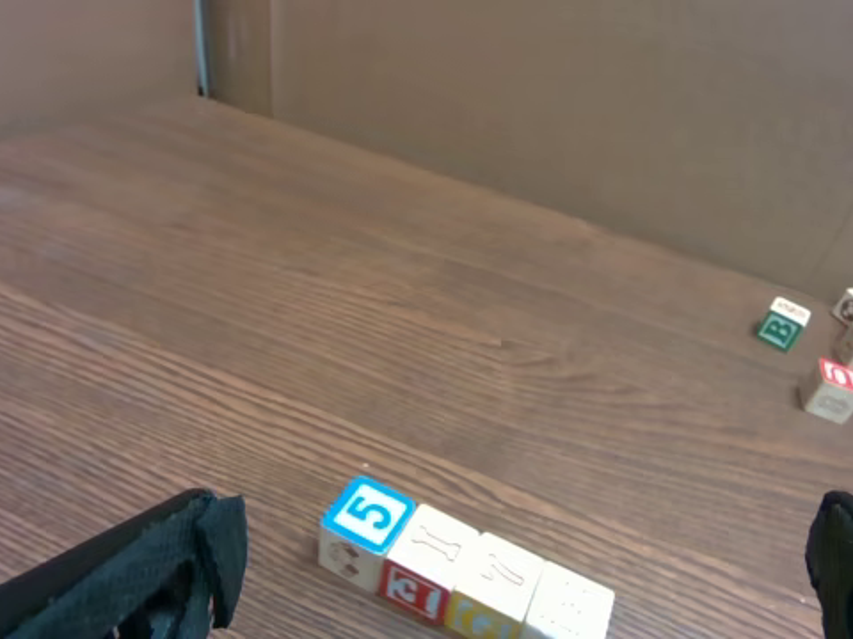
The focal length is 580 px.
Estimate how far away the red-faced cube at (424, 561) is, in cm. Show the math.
Actual size ≈ 2.8 cm
Edges: (394, 546), (456, 577)
Size in pixels = √((456 − 394)² + (577 − 546)²) = 69 px
Depth = focal length × actual size / size in pixels = 580 × 2.8 / 69 = 23.5 cm
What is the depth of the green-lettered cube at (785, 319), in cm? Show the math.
Actual size ≈ 3.7 cm
Edges: (772, 343), (794, 304)
Size in pixels = √((794 − 772)² + (343 − 304)²) = 45 px
Depth = focal length × actual size / size in pixels = 580 × 3.7 / 45 = 47.7 cm
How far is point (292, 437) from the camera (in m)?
0.303
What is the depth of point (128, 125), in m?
0.571
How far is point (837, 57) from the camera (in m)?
0.484
